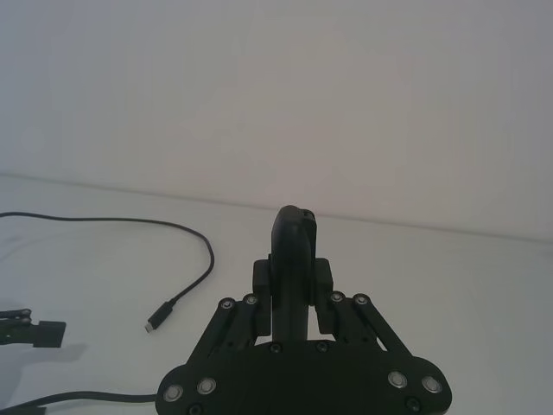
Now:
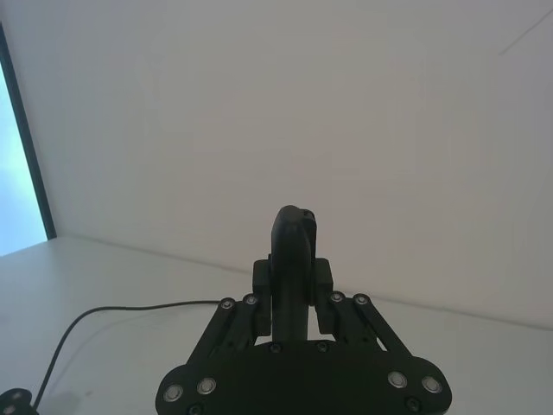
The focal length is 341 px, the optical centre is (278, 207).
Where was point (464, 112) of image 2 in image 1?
[394, 20]
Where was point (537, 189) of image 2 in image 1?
[453, 100]
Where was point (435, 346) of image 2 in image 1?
[360, 245]
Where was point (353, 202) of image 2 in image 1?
[286, 116]
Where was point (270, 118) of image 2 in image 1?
[197, 20]
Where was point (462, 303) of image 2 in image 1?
[384, 212]
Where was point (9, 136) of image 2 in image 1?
out of view
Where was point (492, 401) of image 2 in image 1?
[405, 282]
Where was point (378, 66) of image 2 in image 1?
out of view
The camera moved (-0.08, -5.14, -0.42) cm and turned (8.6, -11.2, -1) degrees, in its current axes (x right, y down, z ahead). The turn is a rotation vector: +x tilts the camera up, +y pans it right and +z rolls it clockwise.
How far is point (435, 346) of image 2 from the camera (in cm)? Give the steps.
Same point in image 1: (360, 245)
Lens distortion: small
Without the rotation = (360, 245) rotated by (-8.6, 11.2, 1) degrees = (438, 305)
Shift in y = 305 - 346 = -41 px
Pixels from centre = 305 - 207 = 98 px
Depth = (focal length * move down - pixels from centre * move ahead) / shift = (341 * (-5.14) - 98 * (-0.42)) / (-41) = (-1752.74 - (-41.16)) / (-41) = -1711.58 / (-41) = 41.7 cm
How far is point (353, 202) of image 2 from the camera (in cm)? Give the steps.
Same point in image 1: (286, 116)
Lens distortion: small
Without the rotation = (286, 116) rotated by (-8.6, 11.2, 1) degrees = (354, 168)
Shift in y = 168 - 202 = -34 px
Pixels from centre = 168 - 207 = -39 px
Depth = (focal length * move down - pixels from centre * move ahead) / shift = (341 * (-5.14) - (-39) * (-0.42)) / (-34) = (-1752.74 - 16.38) / (-34) = -1769.12 / (-34) = 52.0 cm
